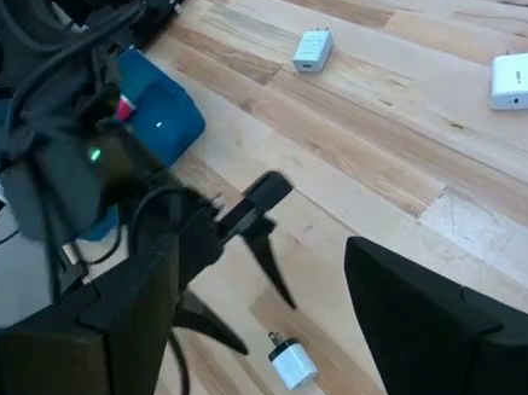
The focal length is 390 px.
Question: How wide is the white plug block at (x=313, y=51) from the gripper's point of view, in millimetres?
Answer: To fit around the white plug block at (x=313, y=51), the fingers should spread 41 millimetres.

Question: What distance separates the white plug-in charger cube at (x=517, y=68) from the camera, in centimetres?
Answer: From where the picture was taken, the white plug-in charger cube at (x=517, y=68) is about 36.0 centimetres away.

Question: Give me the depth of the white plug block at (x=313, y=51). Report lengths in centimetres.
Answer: The white plug block at (x=313, y=51) appears at a camera distance of 49.0 centimetres.

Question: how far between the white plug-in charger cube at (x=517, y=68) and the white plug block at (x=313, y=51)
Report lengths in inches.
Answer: distance from the white plug-in charger cube at (x=517, y=68) to the white plug block at (x=313, y=51) is roughly 8.5 inches

